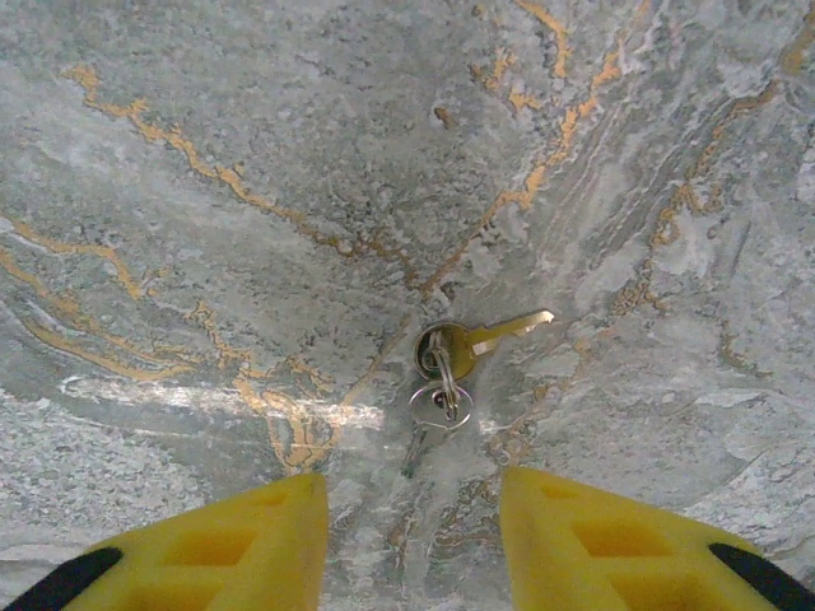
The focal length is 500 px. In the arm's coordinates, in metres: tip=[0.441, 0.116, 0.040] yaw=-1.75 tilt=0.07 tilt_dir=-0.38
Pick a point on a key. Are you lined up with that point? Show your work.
Key: at (473, 340)
Where the gripper would land: (412, 420)
Error right in the picture ≈ 0.014 m
Error up in the picture ≈ 0.020 m
Picture right, in the arm's axes = (cos(yaw), sin(yaw)) = (cos(-1.75), sin(-1.75)) = (-0.178, -0.984)
Picture up, in the arm's axes = (-sin(yaw), cos(yaw)) = (0.984, -0.178)
Move = error right × picture right + error up × picture up = 0.014 × (-0.178, -0.984) + 0.020 × (0.984, -0.178) = (0.017, -0.017) m
New position = tip + move = (0.441, 0.116) + (0.017, -0.017) = (0.458, 0.099) m
Length of the move = √(0.017² + (-0.017)²) = 0.024 m
Lined up (within 0.02 m)? 0.024 ≥ 0.02, so no
